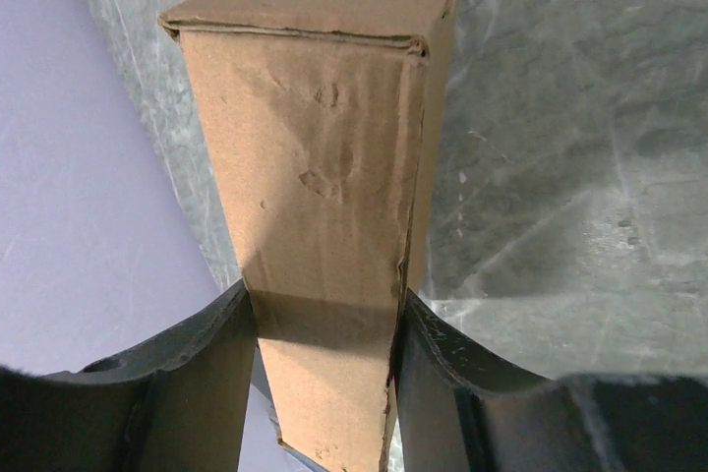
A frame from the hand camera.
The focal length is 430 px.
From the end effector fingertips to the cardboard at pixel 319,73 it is 86mm.
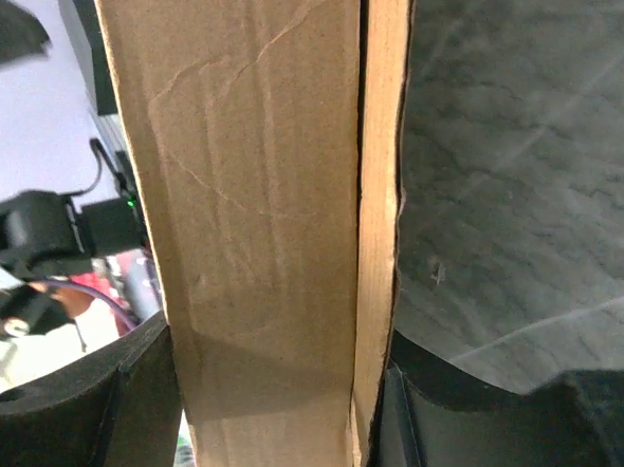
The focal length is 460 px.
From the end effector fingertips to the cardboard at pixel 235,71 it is 83mm.
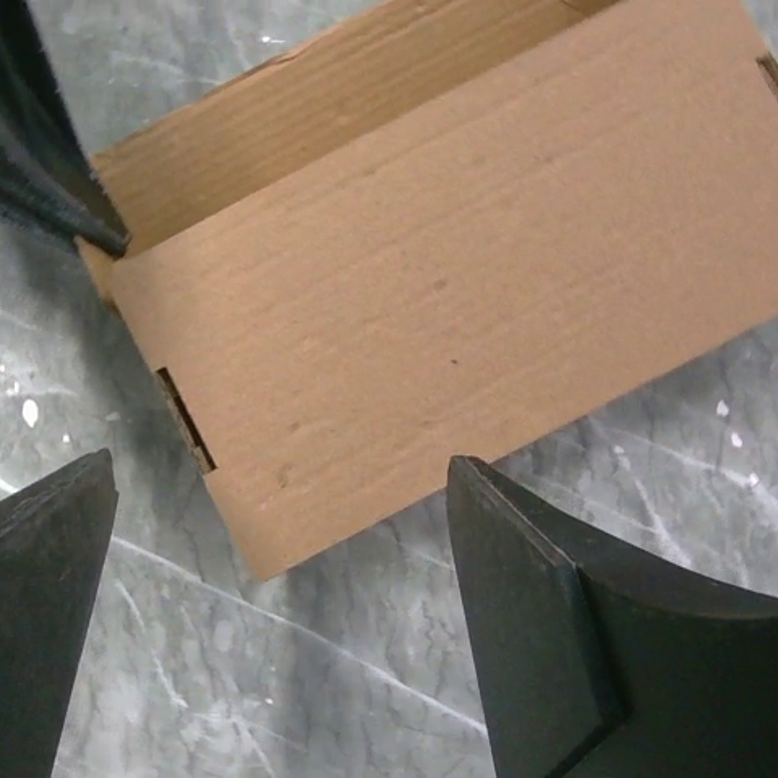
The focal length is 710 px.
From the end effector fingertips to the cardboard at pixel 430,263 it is 70mm.
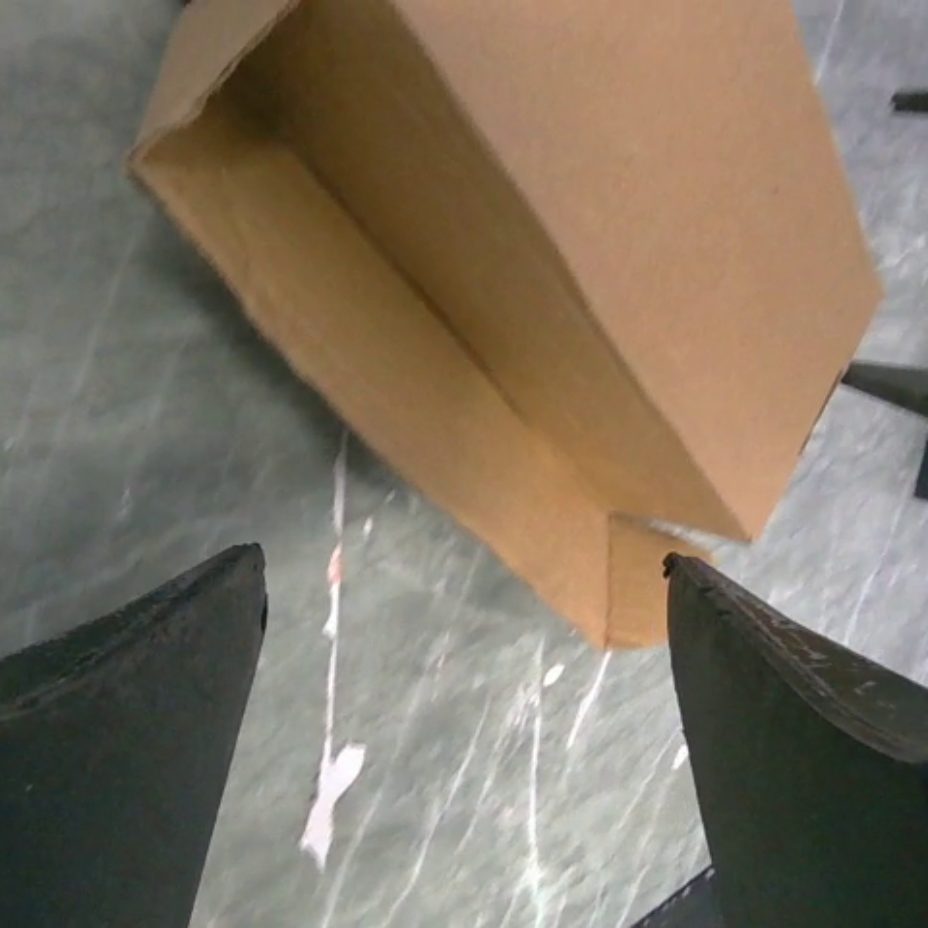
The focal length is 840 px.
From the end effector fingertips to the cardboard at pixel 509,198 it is 64mm.
